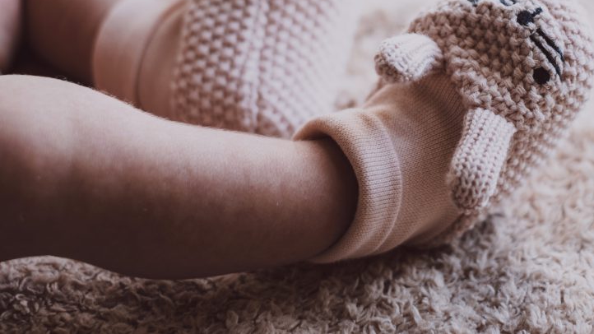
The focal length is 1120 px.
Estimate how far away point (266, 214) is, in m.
0.323
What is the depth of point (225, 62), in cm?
36.6
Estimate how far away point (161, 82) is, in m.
0.379
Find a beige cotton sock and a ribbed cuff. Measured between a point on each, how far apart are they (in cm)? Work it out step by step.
Beige cotton sock: pixel (460, 110), depth ≈ 34.5 cm
Ribbed cuff: pixel (369, 178), depth ≈ 33.2 cm
Offset in the image plane ≈ 3.4 cm
Depth offset = 34.5 − 33.2 = 1.3 cm
Straight-line distance = √(offset in the image plane² + depth offset²) = √(3.4² + 1.3²) = 3.6 cm
